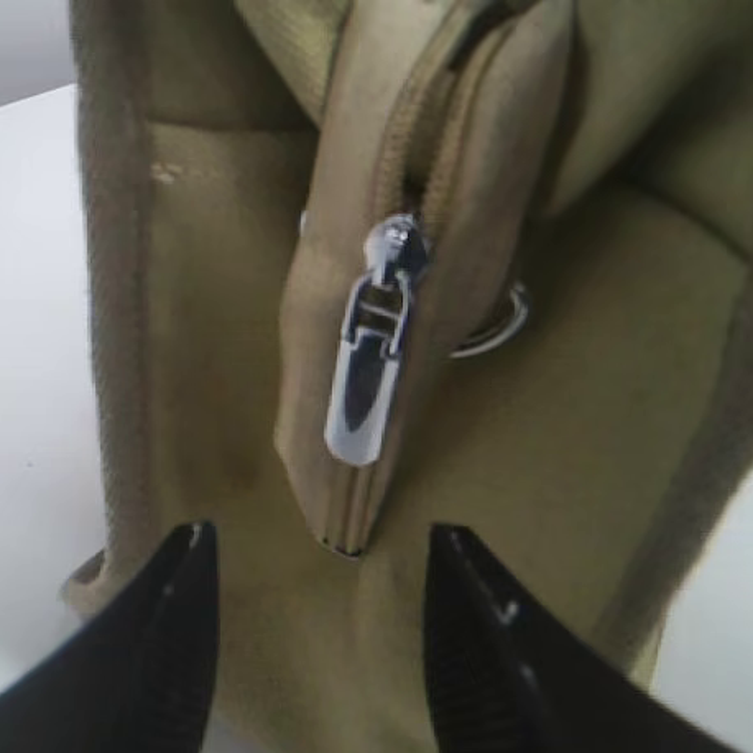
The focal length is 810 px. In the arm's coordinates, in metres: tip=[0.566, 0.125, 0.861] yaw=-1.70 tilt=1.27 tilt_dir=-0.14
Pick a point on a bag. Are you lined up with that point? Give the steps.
Bag: pixel (257, 387)
Spot straight below the gripper: below the picture
Offset right in the picture: about -0.012 m
Offset up in the picture: about 0.050 m
Picture right, in the arm's axes = (cos(yaw), sin(yaw)) = (cos(-1.70), sin(-1.70)) = (-0.129, -0.992)
Picture up, in the arm's axes = (-sin(yaw), cos(yaw)) = (0.992, -0.129)
Move = offset right * picture right + offset up * picture up = -0.012 * (-0.129, -0.992) + 0.050 * (0.992, -0.129) = (0.051, 0.005) m
Target = tip + move = (0.566, 0.125) + (0.051, 0.005) = (0.617, 0.130) m
Length of the move = sqrt(0.051^2 + 0.005^2) = 0.051 m
Lined up (within 0.02 m)? 0.051 >= 0.02, so no
